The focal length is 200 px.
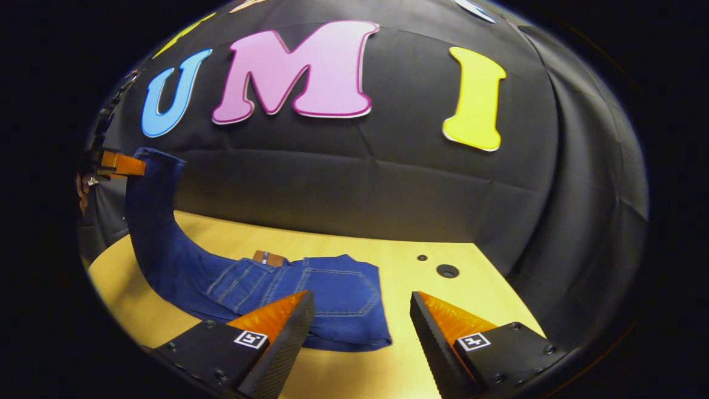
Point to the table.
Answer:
(358, 381)

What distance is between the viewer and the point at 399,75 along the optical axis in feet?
1.014

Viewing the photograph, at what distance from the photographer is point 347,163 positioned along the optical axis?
403 mm

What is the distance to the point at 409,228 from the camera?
480 mm

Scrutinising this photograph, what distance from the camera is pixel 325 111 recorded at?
0.347m

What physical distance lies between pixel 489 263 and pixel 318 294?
441mm

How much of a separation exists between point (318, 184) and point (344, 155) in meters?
0.095

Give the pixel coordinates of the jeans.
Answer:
(171, 261)

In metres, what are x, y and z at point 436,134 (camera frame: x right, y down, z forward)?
(0.172, -0.159, 0.363)

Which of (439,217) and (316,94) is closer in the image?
(316,94)

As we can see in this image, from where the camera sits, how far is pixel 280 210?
46.9cm

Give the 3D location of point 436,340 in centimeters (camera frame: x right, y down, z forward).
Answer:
(4.1, 8.0, 6.7)

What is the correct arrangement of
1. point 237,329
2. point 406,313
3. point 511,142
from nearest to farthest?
point 237,329
point 406,313
point 511,142

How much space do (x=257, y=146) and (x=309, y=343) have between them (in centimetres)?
43.5

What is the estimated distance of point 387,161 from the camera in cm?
39.7

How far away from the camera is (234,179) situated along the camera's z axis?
428 millimetres

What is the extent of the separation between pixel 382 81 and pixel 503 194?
0.438 m

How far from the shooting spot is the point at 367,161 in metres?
0.399

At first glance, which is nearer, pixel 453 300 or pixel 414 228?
pixel 453 300
